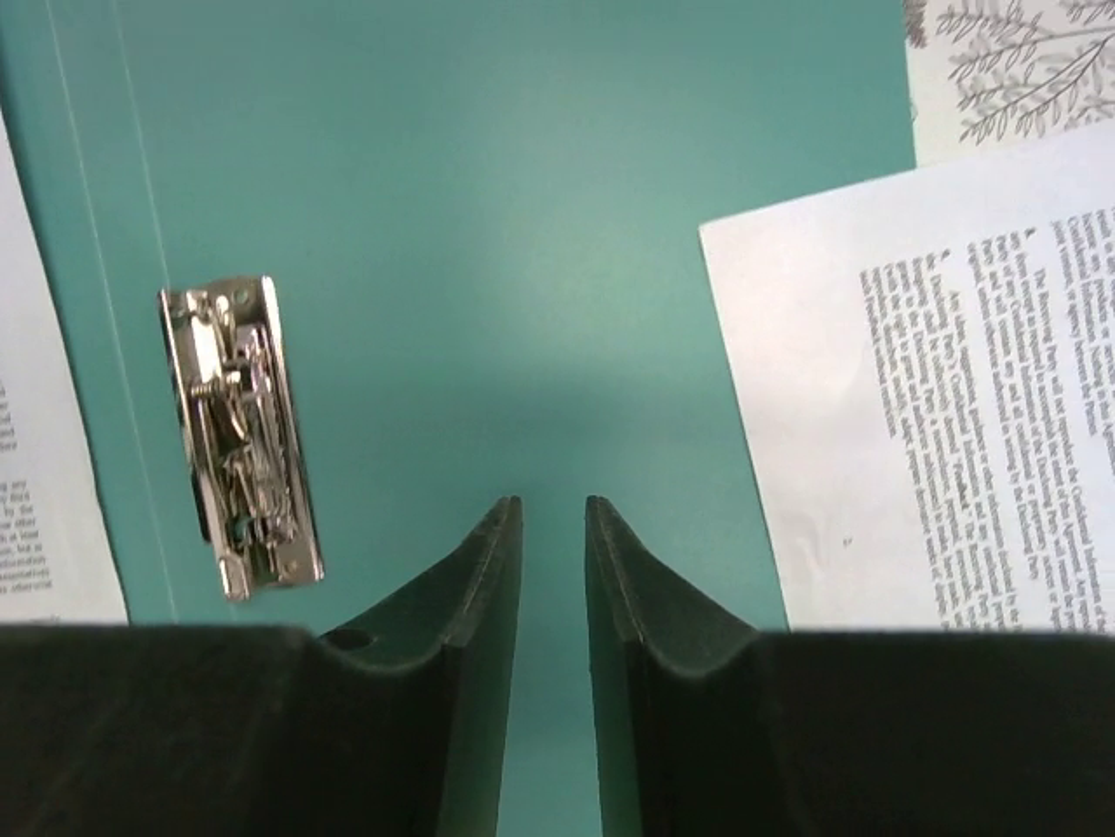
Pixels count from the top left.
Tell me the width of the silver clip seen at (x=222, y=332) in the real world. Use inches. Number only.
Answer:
1.5
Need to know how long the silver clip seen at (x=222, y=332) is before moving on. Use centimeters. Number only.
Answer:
9.8
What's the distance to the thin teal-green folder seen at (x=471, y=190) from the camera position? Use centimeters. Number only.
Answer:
20.9
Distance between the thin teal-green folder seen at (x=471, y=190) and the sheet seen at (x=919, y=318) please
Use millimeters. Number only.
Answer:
142
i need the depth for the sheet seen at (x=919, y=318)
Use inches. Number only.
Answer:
8.2
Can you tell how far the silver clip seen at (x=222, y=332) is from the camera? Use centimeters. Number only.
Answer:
21.5
